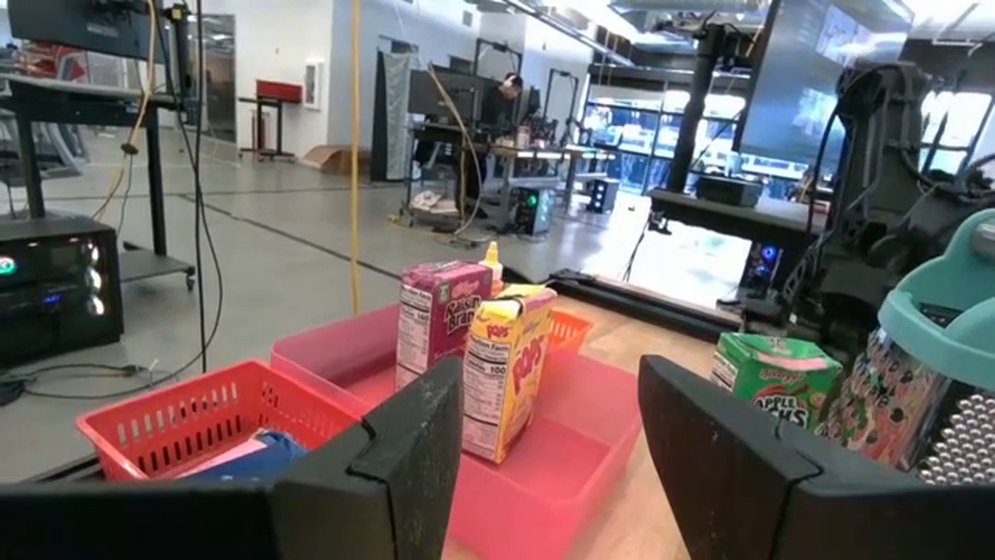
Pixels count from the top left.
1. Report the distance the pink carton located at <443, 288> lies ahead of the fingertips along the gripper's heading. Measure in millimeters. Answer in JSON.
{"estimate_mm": 275}
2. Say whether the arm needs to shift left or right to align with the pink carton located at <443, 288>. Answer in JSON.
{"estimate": "left"}
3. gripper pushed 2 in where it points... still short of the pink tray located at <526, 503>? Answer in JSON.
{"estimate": true}
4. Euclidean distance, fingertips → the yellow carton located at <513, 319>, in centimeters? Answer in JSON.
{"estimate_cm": 22.8}
